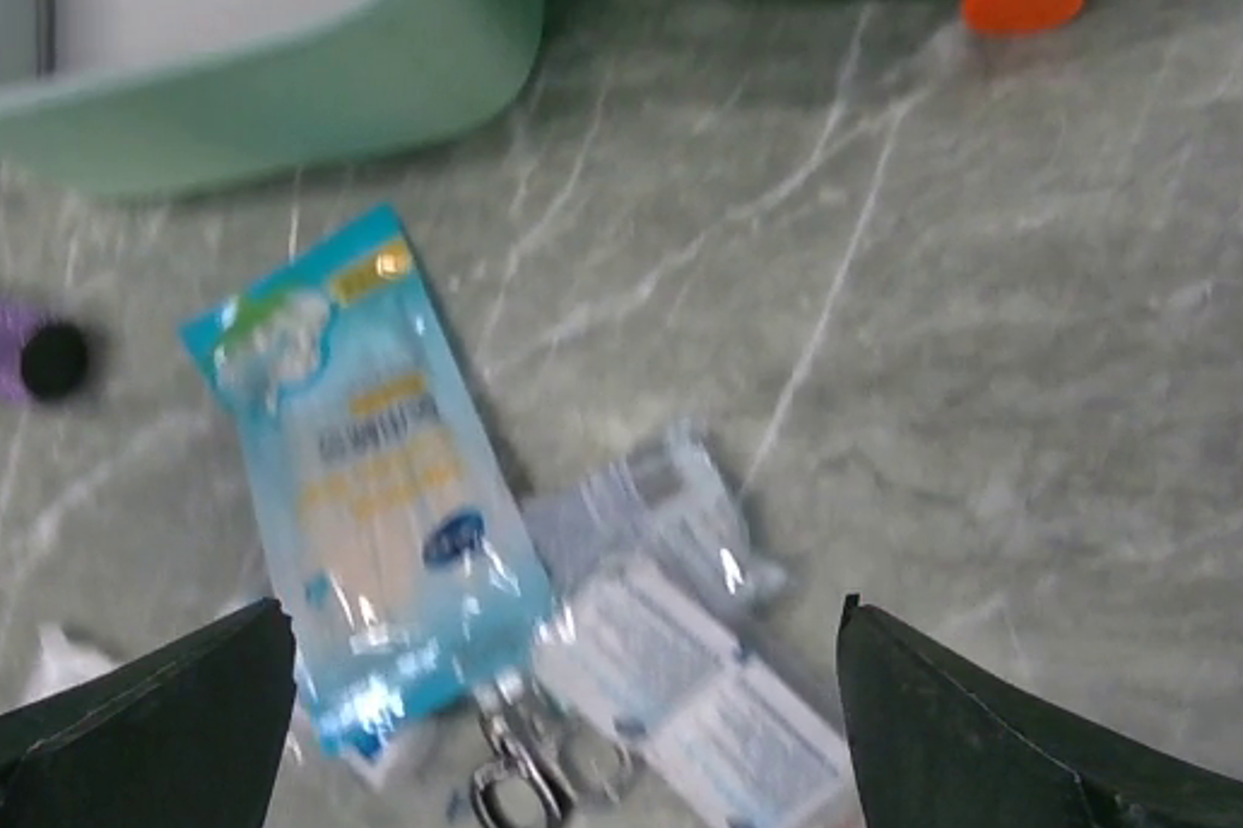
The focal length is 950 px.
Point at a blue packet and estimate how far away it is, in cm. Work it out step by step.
Location: (405, 571)
Endpoints: (260, 528), (485, 435)
Size in pixels = sqrt((485 - 260)^2 + (528 - 435)^2) = 243 px
True size: about 8.5 cm
Distance = focal length * true size / size in pixels = 950 * 8.5 / 243 = 33.2 cm
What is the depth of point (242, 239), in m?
0.364
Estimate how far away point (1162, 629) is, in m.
0.266
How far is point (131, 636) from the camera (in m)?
0.376
